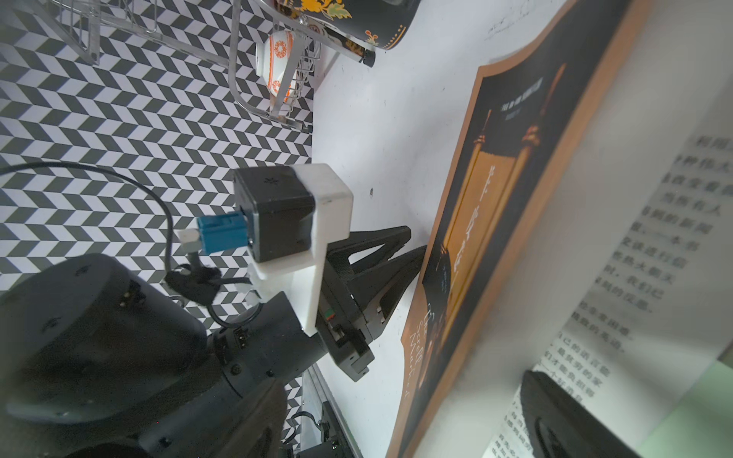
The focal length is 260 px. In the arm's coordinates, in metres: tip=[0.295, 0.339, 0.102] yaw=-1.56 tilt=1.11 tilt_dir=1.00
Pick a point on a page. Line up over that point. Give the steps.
Page: pixel (645, 334)
Where the gripper would land: (380, 382)
Gap right in the picture ~ 0.049 m
Gap up in the picture ~ 0.016 m
Picture right, in the arm's axes = (cos(yaw), sin(yaw)) = (cos(-1.56), sin(-1.56)) = (0.011, -1.000)
Picture up, in the arm's axes = (-sin(yaw), cos(yaw)) = (1.000, 0.011)
Move = gap right * picture right + gap up * picture up = 0.049 * (0.011, -1.000) + 0.016 * (1.000, 0.011) = (0.017, -0.049) m
Target = tip + move = (0.295, 0.339) + (0.017, -0.049) = (0.312, 0.290) m
Distance to move = sqrt(0.017**2 + (-0.049)**2) = 0.052 m
Already lined up (within 0.02 m)? 0.052 >= 0.02, so no
